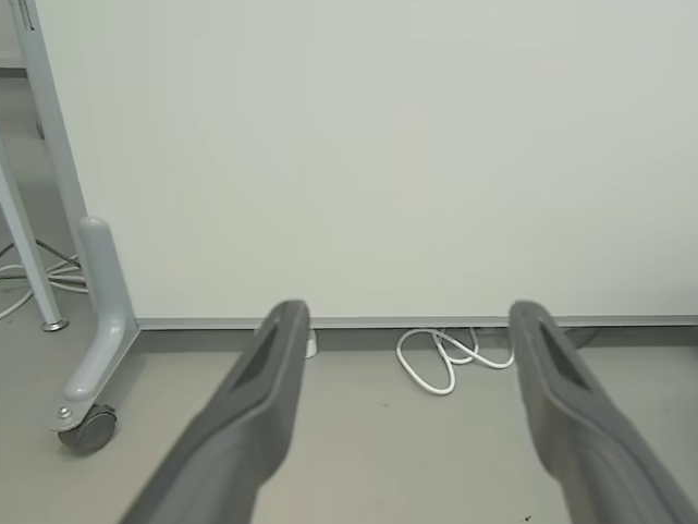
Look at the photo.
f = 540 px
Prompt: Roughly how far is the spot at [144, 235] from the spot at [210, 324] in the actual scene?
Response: Somewhere around 0.160 m.

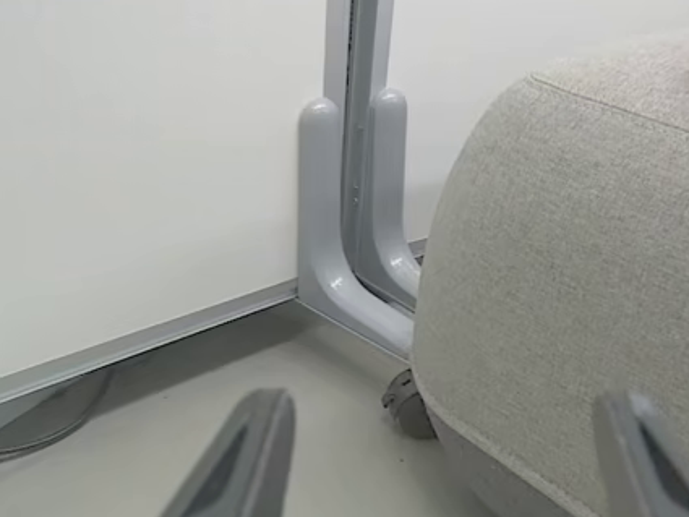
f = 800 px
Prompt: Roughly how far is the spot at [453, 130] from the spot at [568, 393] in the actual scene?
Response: Somewhere around 0.444 m.

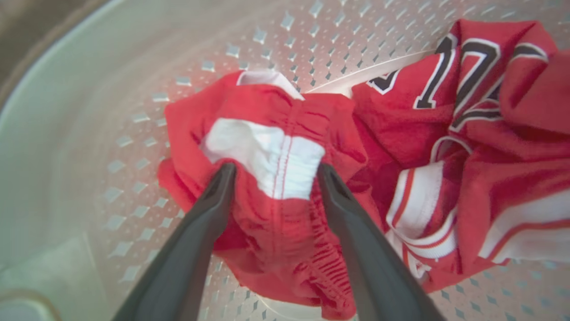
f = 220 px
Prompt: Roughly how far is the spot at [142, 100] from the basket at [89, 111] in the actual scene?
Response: Somewhere around 0.021 m.

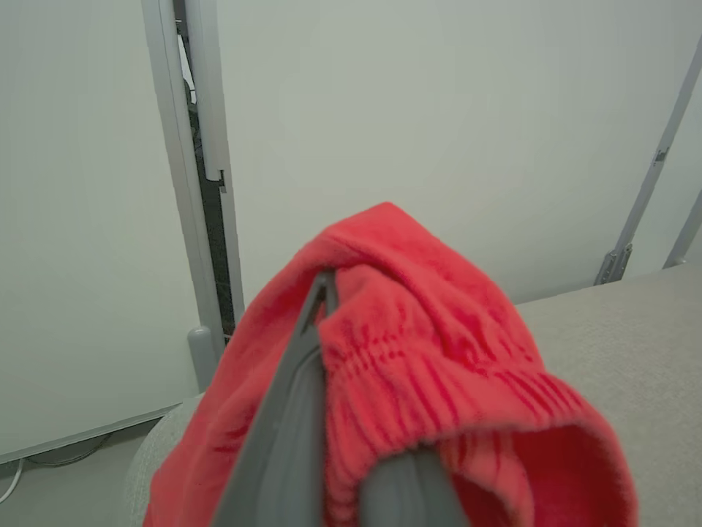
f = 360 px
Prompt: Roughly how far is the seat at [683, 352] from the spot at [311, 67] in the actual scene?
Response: Somewhere around 0.572 m.

